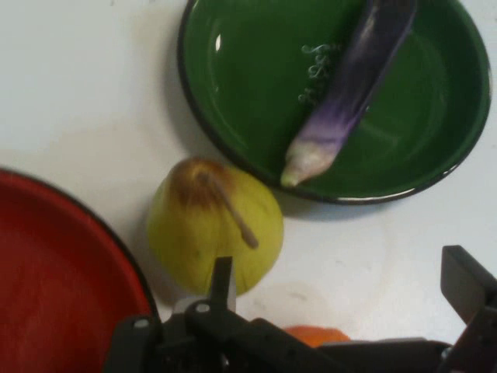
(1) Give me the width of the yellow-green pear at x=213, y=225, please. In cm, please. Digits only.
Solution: 7.4
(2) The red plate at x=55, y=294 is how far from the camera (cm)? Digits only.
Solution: 27.6
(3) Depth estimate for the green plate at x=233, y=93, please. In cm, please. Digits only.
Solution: 34.0
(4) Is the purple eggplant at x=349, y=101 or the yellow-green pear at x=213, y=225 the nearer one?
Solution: yellow-green pear
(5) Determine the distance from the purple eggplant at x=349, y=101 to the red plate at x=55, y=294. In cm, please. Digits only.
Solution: 21.8
